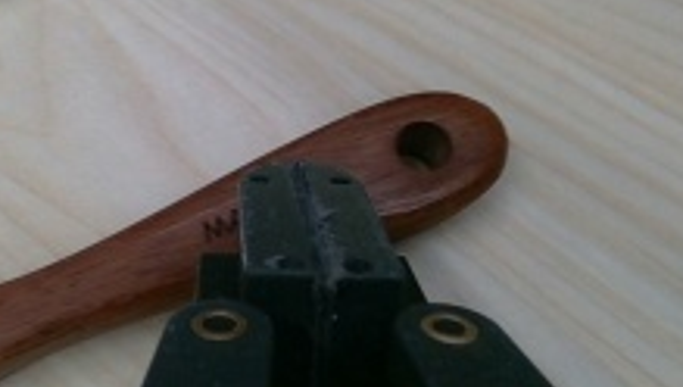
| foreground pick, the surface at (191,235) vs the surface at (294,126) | The surface at (191,235) |
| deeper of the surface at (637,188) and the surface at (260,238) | The surface at (637,188) |
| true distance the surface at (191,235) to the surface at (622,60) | 10.6 centimeters |
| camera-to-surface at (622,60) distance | 15.5 centimeters |
